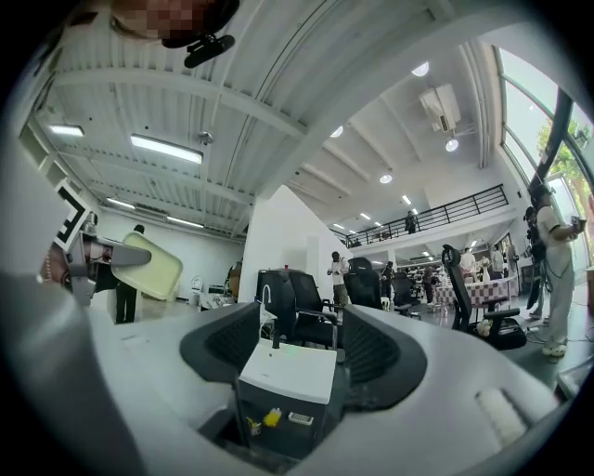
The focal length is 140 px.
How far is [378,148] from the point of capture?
448.3 cm

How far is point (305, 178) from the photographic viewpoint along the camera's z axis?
6.452 meters

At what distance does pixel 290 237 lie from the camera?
3.431 m

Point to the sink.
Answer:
(284, 371)

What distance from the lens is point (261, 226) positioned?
2.456 m

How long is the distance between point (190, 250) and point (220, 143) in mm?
4143

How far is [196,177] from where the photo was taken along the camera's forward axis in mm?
2254

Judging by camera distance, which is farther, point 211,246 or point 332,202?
point 332,202

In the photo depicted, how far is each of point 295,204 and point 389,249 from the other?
446.8 cm

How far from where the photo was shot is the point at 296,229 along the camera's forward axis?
144.98 inches

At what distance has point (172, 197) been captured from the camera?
9.503ft

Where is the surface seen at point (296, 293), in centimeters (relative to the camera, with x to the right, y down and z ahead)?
(-2.5, 50.7, 117.9)

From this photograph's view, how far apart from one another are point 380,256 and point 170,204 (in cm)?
833.3

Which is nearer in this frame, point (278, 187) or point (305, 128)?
point (305, 128)

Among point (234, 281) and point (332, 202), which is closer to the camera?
point (234, 281)

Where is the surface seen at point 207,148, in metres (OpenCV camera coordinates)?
(-1.181, -1.122, 1.436)

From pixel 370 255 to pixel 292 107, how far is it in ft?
21.340

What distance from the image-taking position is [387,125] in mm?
3569
